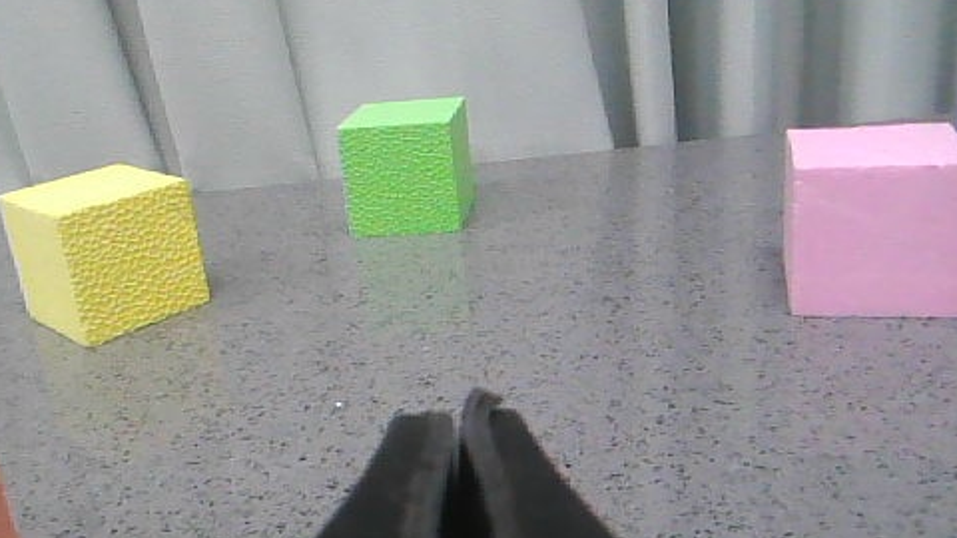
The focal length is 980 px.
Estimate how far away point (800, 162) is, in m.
0.364
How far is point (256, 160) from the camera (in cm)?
64.7
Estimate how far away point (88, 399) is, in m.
0.374
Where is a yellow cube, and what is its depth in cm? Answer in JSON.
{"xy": [104, 242], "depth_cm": 41.5}
